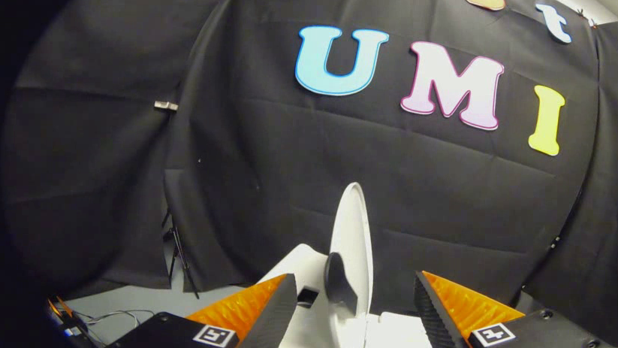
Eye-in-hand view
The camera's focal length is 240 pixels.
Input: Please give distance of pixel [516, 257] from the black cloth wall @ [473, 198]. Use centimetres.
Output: 43.8 cm.
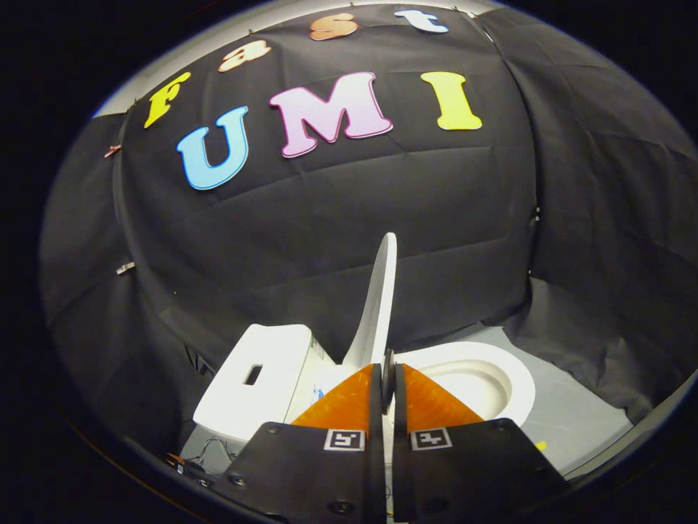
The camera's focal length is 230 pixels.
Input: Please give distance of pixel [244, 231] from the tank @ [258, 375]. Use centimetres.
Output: 61.6 cm.
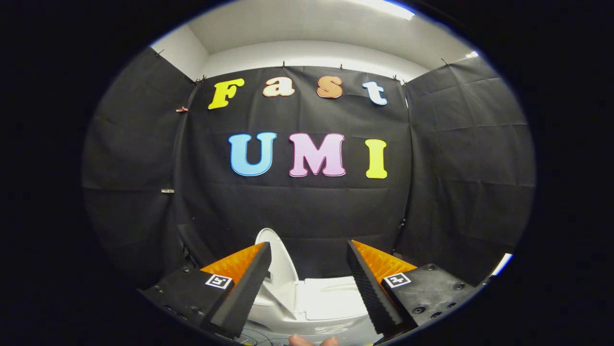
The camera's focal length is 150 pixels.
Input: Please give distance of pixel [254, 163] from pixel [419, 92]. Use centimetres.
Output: 152.0 cm.
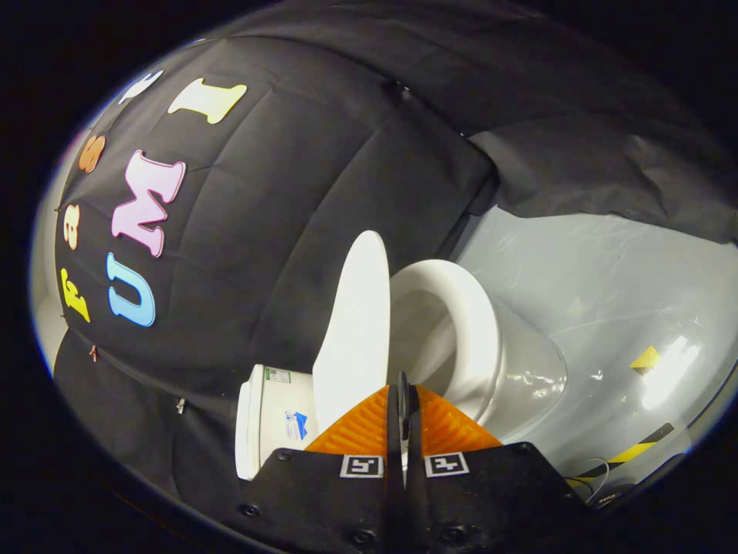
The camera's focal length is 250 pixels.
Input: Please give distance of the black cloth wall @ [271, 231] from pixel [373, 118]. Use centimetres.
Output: 54.9 cm.
